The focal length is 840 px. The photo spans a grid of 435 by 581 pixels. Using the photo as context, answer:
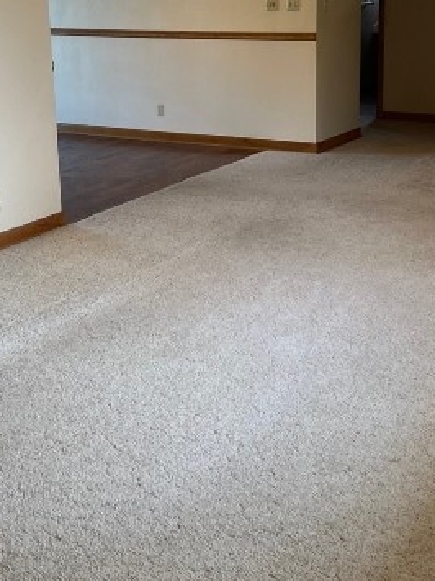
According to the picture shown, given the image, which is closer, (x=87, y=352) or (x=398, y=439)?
(x=398, y=439)

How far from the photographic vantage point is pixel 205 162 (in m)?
6.36

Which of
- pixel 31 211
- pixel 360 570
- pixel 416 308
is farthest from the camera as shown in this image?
pixel 31 211

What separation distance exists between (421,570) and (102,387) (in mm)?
1310

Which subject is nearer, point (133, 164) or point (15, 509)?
point (15, 509)

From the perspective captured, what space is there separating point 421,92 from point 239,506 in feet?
21.0

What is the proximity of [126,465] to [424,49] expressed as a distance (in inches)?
251

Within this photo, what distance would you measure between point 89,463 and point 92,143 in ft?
16.3

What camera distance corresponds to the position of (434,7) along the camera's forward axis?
7643mm

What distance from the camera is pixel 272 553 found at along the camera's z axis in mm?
2178

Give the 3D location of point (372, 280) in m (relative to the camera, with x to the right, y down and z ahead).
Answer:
(0.71, -0.05, 3.89)

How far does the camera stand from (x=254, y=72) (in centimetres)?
663

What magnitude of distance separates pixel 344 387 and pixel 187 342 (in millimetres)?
673

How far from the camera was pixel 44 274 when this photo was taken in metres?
4.11

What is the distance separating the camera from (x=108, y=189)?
566cm

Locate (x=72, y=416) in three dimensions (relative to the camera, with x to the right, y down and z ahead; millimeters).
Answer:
(-465, 397, 2829)

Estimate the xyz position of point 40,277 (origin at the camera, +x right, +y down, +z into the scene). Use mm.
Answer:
(-842, -70, 4077)

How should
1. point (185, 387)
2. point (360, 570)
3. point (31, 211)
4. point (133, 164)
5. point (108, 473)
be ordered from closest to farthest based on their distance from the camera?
1. point (360, 570)
2. point (108, 473)
3. point (185, 387)
4. point (31, 211)
5. point (133, 164)

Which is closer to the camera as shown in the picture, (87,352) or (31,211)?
(87,352)

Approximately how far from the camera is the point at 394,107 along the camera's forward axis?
26.6ft

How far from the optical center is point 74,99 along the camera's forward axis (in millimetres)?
7560

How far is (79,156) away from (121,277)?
289 cm

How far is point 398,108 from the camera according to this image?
8.10 meters
